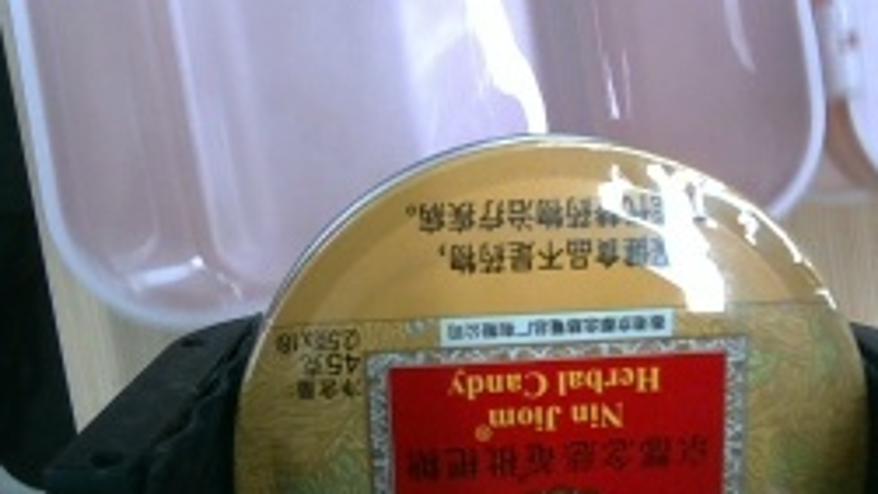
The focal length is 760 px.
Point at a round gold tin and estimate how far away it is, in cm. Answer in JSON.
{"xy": [550, 422], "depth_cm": 7.2}
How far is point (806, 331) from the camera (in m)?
0.074
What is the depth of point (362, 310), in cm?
7.0
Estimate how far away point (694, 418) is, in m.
0.073
